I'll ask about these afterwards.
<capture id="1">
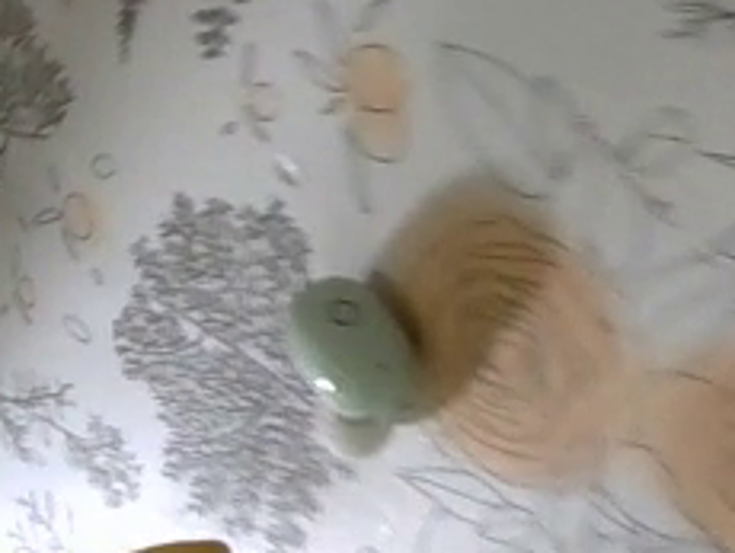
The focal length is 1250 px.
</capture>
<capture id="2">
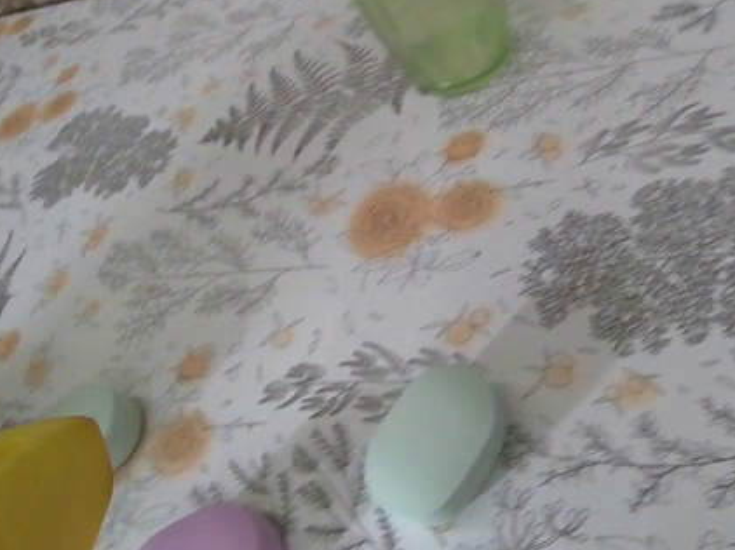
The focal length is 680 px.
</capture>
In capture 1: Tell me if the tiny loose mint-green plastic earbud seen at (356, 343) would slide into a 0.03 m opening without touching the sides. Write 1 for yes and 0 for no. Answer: 1
